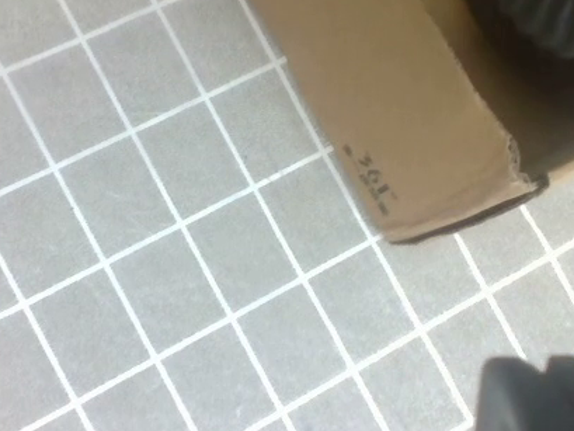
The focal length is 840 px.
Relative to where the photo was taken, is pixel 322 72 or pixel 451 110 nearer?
pixel 451 110

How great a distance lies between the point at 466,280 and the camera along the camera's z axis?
41.1 centimetres

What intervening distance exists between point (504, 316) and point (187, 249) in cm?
15.6

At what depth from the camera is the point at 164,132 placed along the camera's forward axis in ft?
1.26

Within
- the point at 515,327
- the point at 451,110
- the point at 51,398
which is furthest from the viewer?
the point at 515,327

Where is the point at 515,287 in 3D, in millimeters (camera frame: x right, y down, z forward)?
(109, 35, 418)

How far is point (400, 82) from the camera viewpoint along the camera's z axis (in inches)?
12.64

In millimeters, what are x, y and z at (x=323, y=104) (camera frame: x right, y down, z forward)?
(16, -50, 389)

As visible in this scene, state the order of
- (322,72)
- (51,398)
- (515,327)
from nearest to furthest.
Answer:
(51,398) < (322,72) < (515,327)

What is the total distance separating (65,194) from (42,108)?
4.0 cm

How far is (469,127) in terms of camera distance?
0.30 m

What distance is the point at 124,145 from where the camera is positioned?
377 millimetres

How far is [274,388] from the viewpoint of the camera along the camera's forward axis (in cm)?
37.3

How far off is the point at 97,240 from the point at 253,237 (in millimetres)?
71

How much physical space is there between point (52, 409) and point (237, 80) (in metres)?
0.17

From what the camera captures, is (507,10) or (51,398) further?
(507,10)

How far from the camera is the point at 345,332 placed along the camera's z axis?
0.39m

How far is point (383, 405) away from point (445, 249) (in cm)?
8.1

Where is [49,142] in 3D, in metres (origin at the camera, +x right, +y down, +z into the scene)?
(-0.104, -0.032, 0.368)

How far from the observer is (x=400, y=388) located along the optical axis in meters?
0.39

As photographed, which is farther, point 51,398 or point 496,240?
point 496,240

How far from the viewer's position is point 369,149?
37.0 cm

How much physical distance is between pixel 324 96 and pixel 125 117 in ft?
0.29
